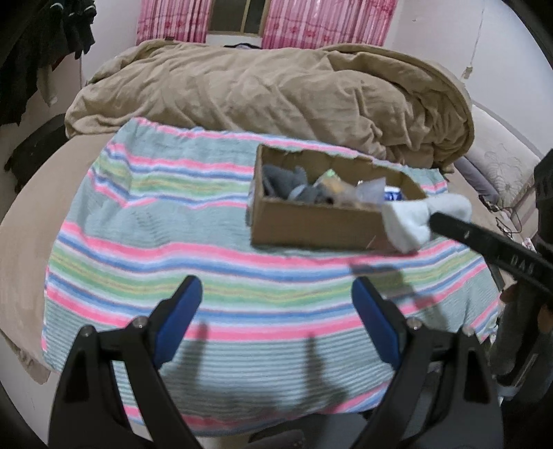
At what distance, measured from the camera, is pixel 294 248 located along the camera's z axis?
238mm

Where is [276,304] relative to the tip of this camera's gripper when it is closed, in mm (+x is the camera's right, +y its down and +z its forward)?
(1, 41, 58)

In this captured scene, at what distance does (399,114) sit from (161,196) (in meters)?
0.542

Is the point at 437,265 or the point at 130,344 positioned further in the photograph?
the point at 437,265

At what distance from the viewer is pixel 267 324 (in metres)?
0.173

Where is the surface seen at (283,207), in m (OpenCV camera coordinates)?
(0.008, -0.015, 0.192)

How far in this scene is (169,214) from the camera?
23.2 centimetres

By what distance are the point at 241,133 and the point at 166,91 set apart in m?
0.221

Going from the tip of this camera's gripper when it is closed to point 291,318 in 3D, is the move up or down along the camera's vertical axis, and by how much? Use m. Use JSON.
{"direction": "down", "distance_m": 0.052}

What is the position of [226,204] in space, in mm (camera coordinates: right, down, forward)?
(-65, -26, 279)

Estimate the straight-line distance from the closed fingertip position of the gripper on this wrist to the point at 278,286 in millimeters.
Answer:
80

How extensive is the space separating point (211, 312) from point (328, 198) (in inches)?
6.42

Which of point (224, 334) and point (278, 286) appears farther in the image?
point (278, 286)

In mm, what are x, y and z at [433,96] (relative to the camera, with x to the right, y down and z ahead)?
(424, -342, 369)

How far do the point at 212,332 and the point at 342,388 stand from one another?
0.128 m

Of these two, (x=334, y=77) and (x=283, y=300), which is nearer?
(x=283, y=300)

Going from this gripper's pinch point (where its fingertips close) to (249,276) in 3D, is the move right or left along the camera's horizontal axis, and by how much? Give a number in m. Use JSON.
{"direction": "left", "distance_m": 0.025}

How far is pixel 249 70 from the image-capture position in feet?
1.456

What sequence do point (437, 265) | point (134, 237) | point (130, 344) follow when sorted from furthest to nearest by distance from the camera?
point (437, 265) → point (134, 237) → point (130, 344)

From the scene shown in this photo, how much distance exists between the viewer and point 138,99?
362 mm

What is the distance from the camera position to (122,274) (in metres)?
0.186

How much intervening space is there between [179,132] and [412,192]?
1.398 ft

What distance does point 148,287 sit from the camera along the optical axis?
0.607 feet

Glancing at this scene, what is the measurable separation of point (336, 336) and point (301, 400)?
0.068m

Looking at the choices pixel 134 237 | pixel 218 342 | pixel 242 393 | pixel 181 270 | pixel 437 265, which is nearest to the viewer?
pixel 242 393

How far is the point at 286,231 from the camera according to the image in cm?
21.8

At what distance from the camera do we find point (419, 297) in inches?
8.74
